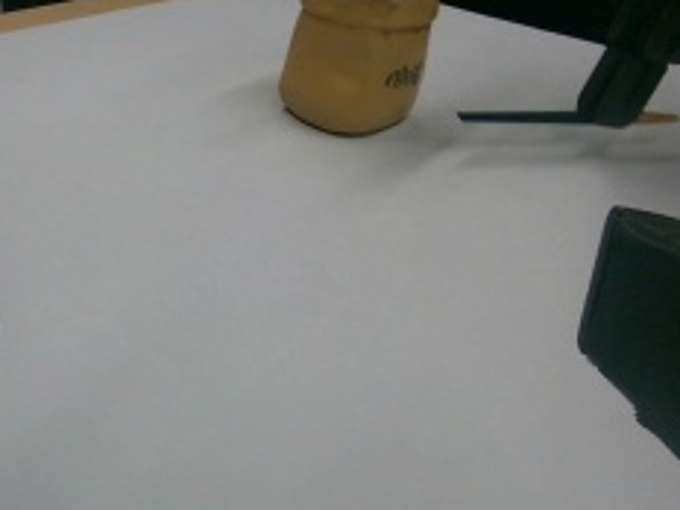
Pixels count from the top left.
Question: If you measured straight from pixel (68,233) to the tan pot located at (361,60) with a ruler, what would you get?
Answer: 0.181 metres

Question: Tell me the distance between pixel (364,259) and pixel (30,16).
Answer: 0.410 metres

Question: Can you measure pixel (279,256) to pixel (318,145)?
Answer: 0.110 metres

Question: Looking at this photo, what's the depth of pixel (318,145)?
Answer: 0.352 metres

